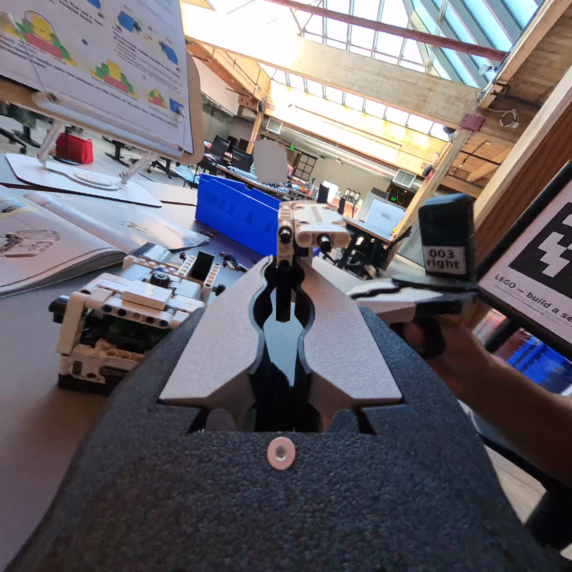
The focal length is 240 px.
nearer to lens (the spot at pixel (77, 314) / the spot at pixel (457, 112)) = spot at pixel (77, 314)
straight-line distance the spot at pixel (77, 314) to the spot at pixel (19, 68) (millimetres) = 405
how much farther the spot at pixel (372, 95) is than the spot at pixel (19, 68) (millimetres) = 4266
extra depth of the spot at pixel (564, 55) over the spot at pixel (370, 282) (millimetres) = 2561
distance camera to the spot at pixel (183, 394) (millimetres) = 65
